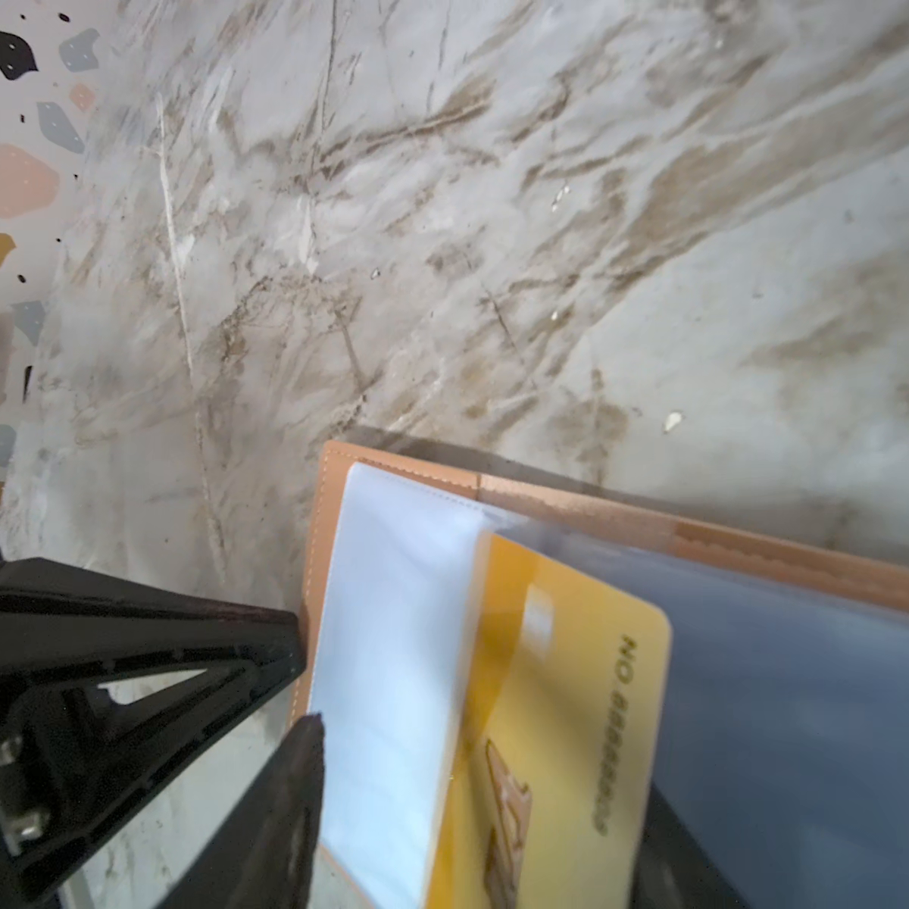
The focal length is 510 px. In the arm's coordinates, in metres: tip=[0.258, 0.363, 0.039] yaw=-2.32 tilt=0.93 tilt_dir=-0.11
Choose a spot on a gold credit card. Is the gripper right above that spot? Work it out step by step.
Gold credit card: pixel (569, 857)
Where the gripper would land: (466, 737)
Error right in the image ~ 0.025 m
Error up in the image ~ -0.009 m
Image right, in the arm's axes = (cos(yaw), sin(yaw)) = (cos(-2.32), sin(-2.32)) = (-0.681, -0.732)
Image up, in the arm's axes = (-sin(yaw), cos(yaw)) = (0.732, -0.681)
Move = error right * image right + error up * image up = 0.025 * (-0.681, -0.732) + (-0.009) * (0.732, -0.681) = (-0.024, -0.012) m
Goal = tip + move = (0.258, 0.363) + (-0.024, -0.012) = (0.234, 0.351) m
Length of the move = sqrt((-0.024)**2 + (-0.012)**2) = 0.027 m
Lined up (within 0.02 m)? 0.027 >= 0.02, so no
